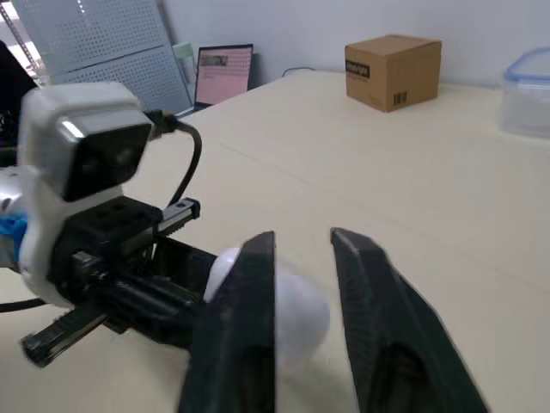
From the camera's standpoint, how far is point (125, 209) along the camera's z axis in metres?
0.18

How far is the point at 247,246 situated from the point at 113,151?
0.297 ft

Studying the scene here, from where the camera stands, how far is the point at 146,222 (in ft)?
0.58

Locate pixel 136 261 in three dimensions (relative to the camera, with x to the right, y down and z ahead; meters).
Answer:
(-0.073, 0.028, 0.172)

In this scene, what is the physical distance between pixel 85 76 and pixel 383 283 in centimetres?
124.7

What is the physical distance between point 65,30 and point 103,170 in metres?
1.15

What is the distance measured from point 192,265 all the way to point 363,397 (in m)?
0.13

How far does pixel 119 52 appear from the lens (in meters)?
1.08

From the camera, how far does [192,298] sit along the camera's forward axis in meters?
0.14

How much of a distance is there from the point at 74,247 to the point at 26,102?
6.6 cm

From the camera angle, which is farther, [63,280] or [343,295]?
[63,280]

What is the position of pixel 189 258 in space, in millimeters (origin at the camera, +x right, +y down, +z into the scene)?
(-48, 28, 185)

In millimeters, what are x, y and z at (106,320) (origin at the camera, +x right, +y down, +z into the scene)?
(-80, 53, 156)

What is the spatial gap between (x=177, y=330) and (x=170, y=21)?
4.230 ft

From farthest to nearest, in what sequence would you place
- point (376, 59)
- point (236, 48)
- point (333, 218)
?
point (236, 48) → point (376, 59) → point (333, 218)

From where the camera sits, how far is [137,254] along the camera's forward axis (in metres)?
0.17

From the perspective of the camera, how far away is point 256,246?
86 mm

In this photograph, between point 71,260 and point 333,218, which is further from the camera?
point 333,218

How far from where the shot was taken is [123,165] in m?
0.15

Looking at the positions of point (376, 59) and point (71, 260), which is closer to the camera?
point (71, 260)

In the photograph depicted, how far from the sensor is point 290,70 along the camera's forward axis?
2.908 feet

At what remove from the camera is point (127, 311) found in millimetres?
139

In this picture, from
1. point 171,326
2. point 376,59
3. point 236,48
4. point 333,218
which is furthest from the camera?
point 236,48
